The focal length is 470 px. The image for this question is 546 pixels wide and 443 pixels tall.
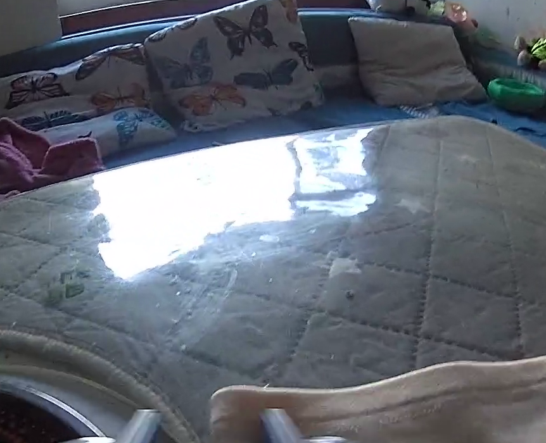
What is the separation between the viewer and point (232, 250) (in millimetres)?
282

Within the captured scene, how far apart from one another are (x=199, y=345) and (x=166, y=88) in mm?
1527

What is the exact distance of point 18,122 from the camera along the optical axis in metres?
1.33

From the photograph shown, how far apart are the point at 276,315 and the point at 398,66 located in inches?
76.42

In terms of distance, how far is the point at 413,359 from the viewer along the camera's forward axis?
0.20 meters

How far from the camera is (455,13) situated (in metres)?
2.19

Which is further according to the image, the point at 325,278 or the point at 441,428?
the point at 325,278

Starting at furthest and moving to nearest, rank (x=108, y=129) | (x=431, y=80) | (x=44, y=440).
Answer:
(x=431, y=80)
(x=108, y=129)
(x=44, y=440)

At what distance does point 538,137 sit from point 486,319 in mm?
1614

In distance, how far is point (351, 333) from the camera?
216 mm

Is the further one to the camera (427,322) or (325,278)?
(325,278)

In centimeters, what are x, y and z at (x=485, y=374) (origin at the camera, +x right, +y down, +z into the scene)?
(9.5, 6.2, 18.2)

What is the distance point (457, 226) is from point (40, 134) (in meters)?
1.25

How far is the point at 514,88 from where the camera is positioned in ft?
5.92

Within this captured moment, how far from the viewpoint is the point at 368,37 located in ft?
6.28

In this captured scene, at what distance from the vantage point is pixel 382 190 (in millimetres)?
357

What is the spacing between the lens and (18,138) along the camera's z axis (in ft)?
4.00

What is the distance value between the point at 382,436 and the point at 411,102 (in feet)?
6.15

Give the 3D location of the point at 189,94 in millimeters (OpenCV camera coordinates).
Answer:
(-283, -456, 1608)

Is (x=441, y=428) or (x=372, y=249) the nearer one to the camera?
(x=441, y=428)

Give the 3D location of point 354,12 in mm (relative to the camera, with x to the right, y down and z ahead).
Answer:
(393, -968, 1996)

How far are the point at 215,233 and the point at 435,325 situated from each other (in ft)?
0.48

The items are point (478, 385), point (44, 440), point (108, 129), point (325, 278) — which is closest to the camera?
point (44, 440)
